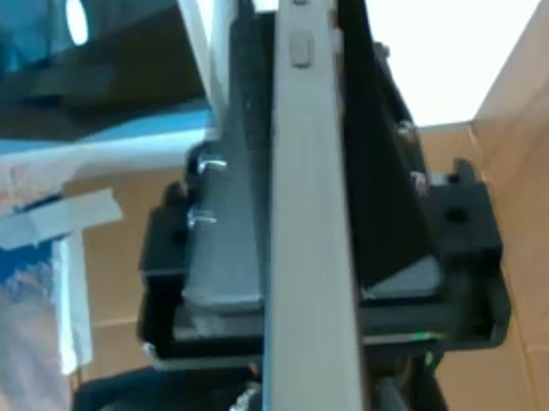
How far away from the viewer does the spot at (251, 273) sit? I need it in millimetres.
roughly 144 millimetres
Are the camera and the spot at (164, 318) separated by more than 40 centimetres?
no
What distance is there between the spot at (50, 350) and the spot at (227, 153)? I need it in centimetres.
roughly 80.4 centimetres
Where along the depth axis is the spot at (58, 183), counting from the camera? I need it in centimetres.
roughly 91.3 centimetres
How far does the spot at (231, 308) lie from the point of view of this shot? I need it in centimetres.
roughly 14.9 centimetres
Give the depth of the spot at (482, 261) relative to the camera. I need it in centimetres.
roughly 16.9 centimetres
